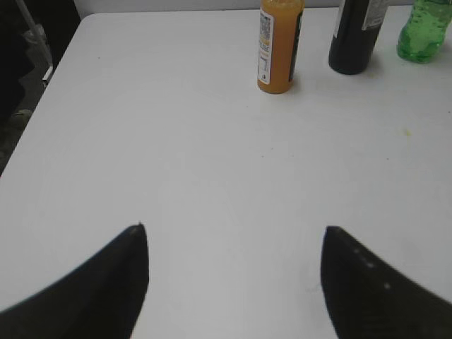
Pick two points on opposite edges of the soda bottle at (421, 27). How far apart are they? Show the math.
Real size ≈ 5.5 cm
Edges: (407, 22), (444, 35)
Size in pixels = √((444 - 407)² + (35 - 22)²) = 39 px
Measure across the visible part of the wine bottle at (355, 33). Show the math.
Real size ≈ 6.0 cm
Edges: (335, 27), (376, 40)
Size in pixels = √((376 - 335)² + (40 - 27)²) = 43 px
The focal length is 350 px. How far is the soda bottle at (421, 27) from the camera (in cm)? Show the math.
Distance from the camera = focal length · real size / size in pixels = 350 · 5.5 / 39 = 49.4 cm
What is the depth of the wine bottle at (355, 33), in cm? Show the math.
Distance from the camera = focal length · real size / size in pixels = 350 · 6.0 / 43 = 48.8 cm
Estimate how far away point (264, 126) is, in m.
0.457
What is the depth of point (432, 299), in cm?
7.6
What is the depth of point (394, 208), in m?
0.373
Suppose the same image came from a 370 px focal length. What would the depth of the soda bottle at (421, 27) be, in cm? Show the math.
Distance from the camera = focal length · real size / size in pixels = 370 · 5.5 / 39 = 52.2 cm
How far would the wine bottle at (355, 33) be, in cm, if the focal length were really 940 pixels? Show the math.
Distance from the camera = focal length · real size / size in pixels = 940 · 6.0 / 43 = 131.2 cm
